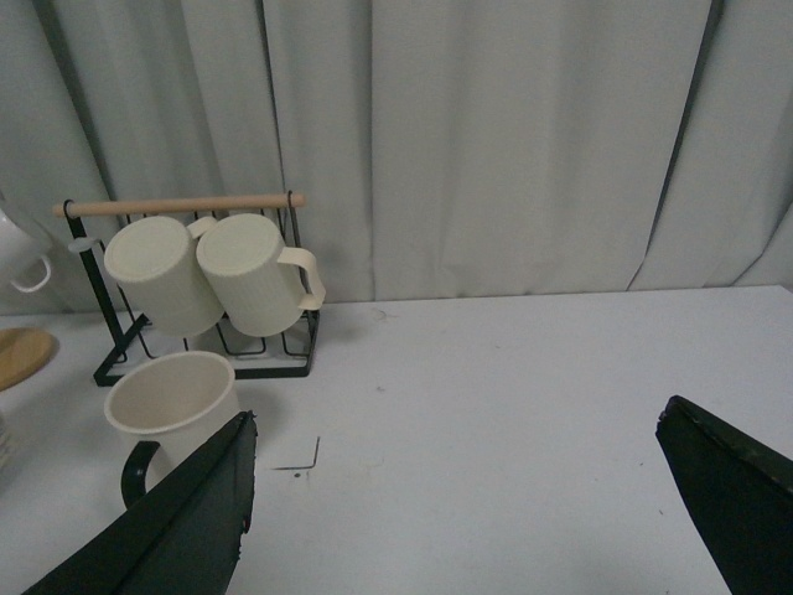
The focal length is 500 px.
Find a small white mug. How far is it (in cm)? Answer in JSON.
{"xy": [150, 257], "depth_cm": 42.4}
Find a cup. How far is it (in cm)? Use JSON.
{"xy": [249, 267], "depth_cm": 42.0}
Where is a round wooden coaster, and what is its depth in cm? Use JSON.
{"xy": [26, 347], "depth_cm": 56.9}
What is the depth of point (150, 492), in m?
0.075
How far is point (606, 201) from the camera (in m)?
0.563
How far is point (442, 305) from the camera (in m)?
0.642
